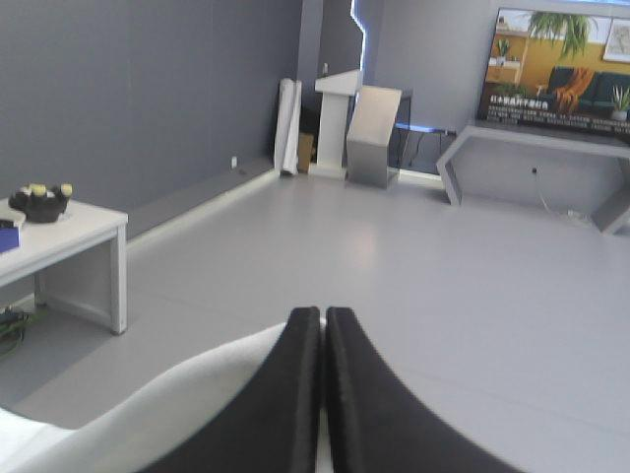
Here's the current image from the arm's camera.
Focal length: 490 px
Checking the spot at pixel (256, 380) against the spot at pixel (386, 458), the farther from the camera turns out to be the spot at pixel (256, 380).
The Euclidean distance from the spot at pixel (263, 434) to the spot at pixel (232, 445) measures 5 millimeters.
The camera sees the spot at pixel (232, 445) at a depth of 65 millimeters.
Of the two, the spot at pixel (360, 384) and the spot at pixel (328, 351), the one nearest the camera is the spot at pixel (360, 384).
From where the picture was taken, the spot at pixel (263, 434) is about 68 millimeters away.
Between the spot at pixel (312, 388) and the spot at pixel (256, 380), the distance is 11 millimeters.
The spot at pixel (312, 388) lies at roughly 89 millimeters from the camera.
